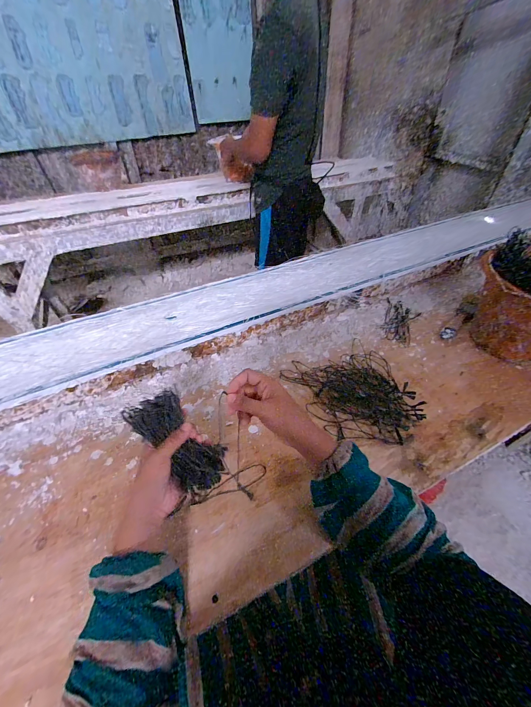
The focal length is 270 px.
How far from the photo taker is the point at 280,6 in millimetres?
752

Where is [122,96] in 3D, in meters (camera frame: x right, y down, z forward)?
(-0.873, -1.569, 1.661)

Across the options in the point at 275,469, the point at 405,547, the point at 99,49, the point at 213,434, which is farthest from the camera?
the point at 99,49

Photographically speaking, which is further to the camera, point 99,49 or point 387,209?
point 387,209

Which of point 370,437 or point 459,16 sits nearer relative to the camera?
point 370,437

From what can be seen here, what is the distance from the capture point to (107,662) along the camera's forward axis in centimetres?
24.5

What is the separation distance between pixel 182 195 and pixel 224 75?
1.154 m

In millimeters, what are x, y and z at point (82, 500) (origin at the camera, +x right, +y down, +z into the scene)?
(-265, 213, 394)

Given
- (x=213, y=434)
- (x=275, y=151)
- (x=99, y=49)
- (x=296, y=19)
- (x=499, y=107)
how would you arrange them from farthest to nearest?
1. (x=99, y=49)
2. (x=499, y=107)
3. (x=275, y=151)
4. (x=296, y=19)
5. (x=213, y=434)

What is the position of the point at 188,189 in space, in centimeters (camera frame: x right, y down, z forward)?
(-38.2, -81.3, 135.2)

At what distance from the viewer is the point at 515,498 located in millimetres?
1083

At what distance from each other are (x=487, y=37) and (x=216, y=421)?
6.941 feet

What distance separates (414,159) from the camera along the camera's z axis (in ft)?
5.883

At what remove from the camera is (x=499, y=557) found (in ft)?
3.143

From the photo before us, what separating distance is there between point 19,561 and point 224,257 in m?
2.477

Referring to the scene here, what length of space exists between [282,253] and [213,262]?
1372 millimetres

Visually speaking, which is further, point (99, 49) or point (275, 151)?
point (99, 49)

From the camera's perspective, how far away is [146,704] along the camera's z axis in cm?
24.7

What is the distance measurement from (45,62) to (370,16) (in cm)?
187.8

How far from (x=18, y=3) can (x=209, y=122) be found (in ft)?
3.238

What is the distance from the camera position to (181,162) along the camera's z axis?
2.000 meters

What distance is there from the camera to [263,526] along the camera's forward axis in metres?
0.366

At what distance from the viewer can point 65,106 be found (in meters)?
1.563
